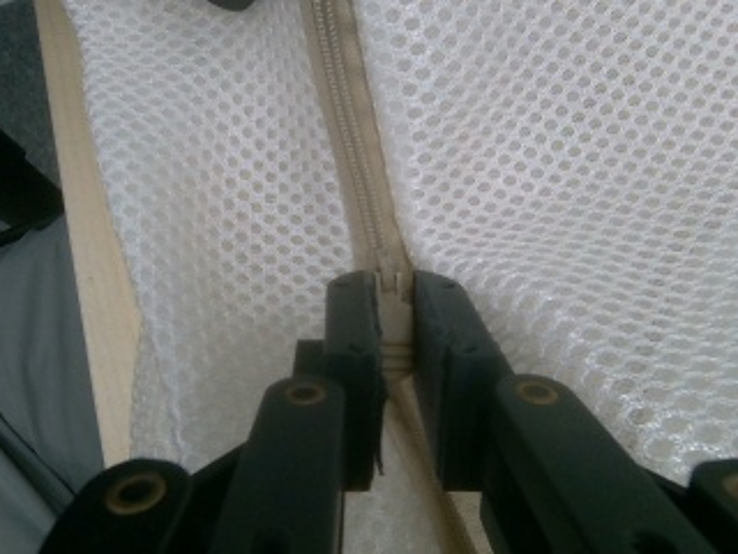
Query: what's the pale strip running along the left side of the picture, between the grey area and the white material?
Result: it looks like the edge of a light wooden table or board.
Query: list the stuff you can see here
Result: white mesh fabric, beige zipper with its slider, dark gripper jaws, light wooden surface, grey fabric
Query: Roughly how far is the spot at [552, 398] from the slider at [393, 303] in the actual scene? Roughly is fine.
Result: 36 mm
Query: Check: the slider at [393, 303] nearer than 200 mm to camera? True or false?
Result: true
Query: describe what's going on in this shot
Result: a dark gripper is holding the slider of a beige zipper between its two jaws. the zipper runs through a white mesh fabric lying on a light wooden surface. part of some grey fabric, maybe someone's clothing, shows at the left edge.
